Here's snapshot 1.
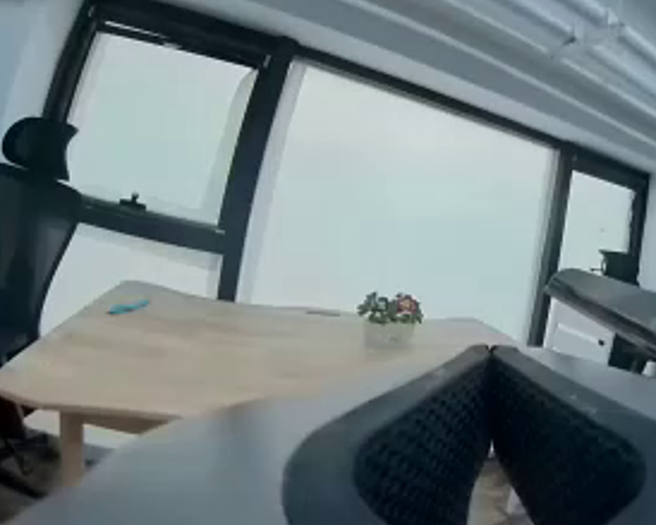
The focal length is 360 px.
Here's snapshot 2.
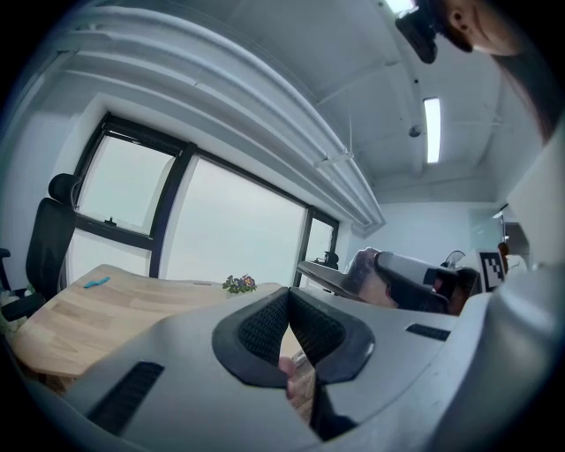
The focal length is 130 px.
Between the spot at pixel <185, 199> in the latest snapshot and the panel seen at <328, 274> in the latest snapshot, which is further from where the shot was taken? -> The more distant is the spot at pixel <185, 199> in the latest snapshot.
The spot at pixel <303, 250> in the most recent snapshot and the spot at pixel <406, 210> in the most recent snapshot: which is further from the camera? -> The spot at pixel <406, 210> in the most recent snapshot sits farther back.
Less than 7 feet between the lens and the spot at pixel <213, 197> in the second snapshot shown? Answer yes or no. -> yes
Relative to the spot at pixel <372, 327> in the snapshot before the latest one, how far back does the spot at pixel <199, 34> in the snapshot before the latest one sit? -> It's 0.9 feet farther away.
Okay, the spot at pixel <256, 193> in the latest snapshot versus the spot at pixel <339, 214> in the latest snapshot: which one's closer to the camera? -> Should be the spot at pixel <256, 193> in the latest snapshot.
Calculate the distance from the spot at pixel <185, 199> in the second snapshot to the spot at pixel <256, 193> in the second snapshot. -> I'd say 2.4 feet.
